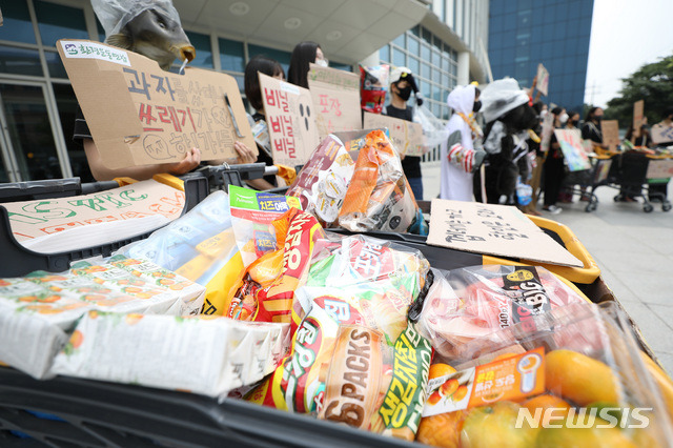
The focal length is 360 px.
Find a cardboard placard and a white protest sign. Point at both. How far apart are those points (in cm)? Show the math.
Cardboard placard: at (154, 107), depth ~ 103.5 cm
White protest sign: at (493, 232), depth ~ 91.7 cm
Gap in the image plane ~ 98.7 cm
Depth gap = 103.5 - 91.7 = 11.8 cm
Distance = sqrt(gap in the image plane**2 + depth gap**2) = sqrt(98.7**2 + 11.8**2) = 99.4 cm
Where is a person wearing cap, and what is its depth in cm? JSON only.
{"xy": [406, 114], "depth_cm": 232.5}
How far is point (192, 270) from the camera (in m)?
0.802
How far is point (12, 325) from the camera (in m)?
0.438
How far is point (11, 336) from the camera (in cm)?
43.7
